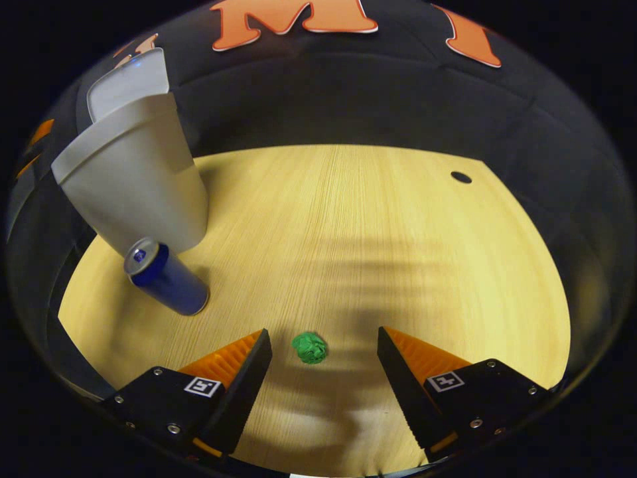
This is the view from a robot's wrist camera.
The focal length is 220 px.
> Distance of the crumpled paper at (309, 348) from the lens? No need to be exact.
17cm.
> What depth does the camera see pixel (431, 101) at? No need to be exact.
32cm.
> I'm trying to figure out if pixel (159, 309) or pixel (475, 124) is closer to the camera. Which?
Pixel (159, 309).
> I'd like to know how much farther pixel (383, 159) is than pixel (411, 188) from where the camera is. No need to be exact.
8cm.
